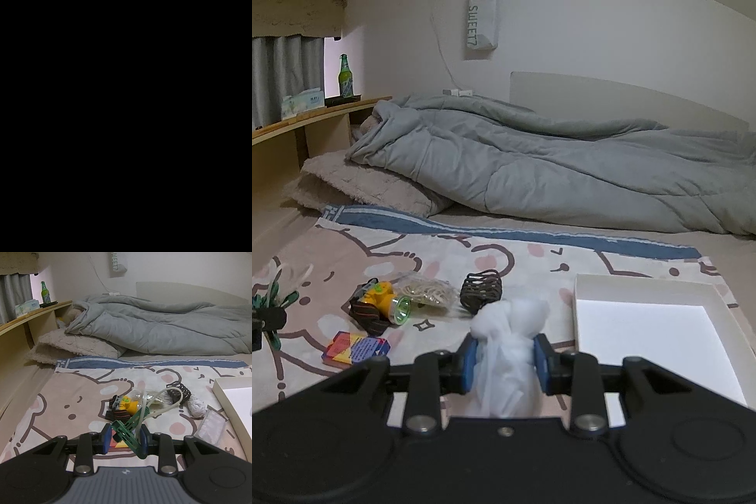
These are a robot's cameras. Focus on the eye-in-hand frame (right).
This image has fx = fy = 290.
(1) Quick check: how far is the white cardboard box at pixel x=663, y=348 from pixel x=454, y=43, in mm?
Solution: About 1308 millimeters
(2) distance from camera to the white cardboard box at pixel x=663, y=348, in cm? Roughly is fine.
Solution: About 37 centimeters
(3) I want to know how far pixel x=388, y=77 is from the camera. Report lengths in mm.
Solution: About 1113 millimeters
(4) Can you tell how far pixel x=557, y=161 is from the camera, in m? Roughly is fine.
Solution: About 0.78 meters
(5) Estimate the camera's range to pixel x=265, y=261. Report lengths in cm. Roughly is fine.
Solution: About 53 centimeters
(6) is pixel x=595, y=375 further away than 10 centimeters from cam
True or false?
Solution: False
